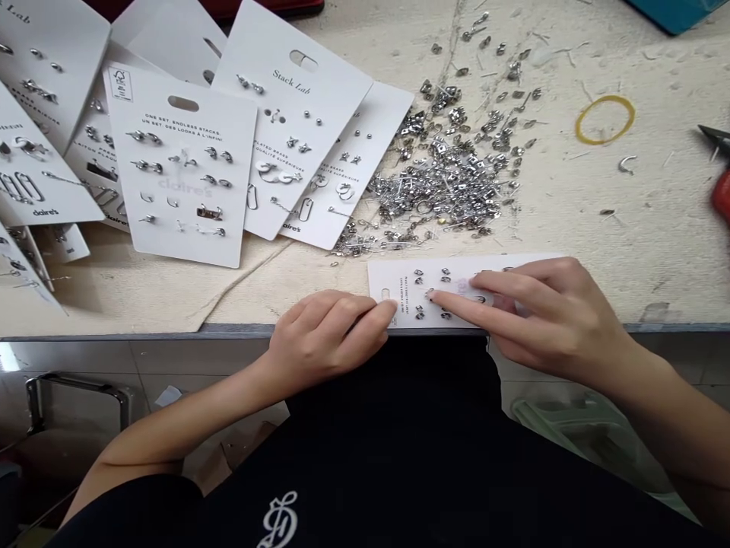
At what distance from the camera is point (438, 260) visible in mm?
180

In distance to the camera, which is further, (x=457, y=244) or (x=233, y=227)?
(x=457, y=244)

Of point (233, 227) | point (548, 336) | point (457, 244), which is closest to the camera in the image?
point (548, 336)

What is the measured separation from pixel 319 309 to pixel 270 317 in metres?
0.069

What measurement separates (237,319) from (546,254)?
0.801 feet

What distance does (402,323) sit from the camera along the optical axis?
19.1 centimetres

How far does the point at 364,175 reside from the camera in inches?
6.05

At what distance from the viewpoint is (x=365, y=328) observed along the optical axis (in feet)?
0.475

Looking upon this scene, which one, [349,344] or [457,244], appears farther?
[457,244]

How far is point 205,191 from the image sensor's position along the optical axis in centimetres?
14.2

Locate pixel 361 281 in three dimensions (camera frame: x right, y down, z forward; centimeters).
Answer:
(-0.4, 0.8, 18.5)

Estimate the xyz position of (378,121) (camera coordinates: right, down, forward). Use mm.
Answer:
(7, -122, 146)

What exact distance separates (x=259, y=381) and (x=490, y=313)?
181mm

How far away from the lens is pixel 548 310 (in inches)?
5.18

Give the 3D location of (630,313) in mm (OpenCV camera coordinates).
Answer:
(192, 39, 189)

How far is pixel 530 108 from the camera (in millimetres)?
154

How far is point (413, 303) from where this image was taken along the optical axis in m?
0.188

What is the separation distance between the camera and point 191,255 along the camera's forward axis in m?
0.165

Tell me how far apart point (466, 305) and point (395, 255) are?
0.064 meters

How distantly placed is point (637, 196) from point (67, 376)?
83.84 inches

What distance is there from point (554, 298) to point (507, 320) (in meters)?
0.027

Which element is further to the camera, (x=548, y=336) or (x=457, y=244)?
(x=457, y=244)

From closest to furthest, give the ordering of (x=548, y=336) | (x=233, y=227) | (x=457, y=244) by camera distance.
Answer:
(x=548, y=336)
(x=233, y=227)
(x=457, y=244)
